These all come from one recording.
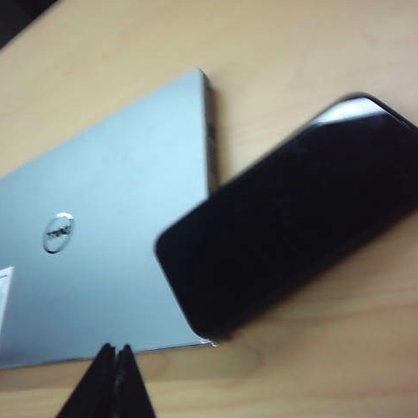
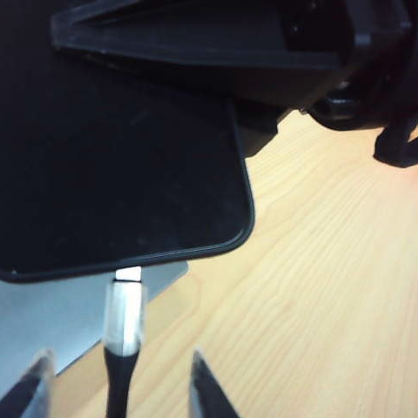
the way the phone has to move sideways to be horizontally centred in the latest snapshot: right.
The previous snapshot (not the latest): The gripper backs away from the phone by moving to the left.
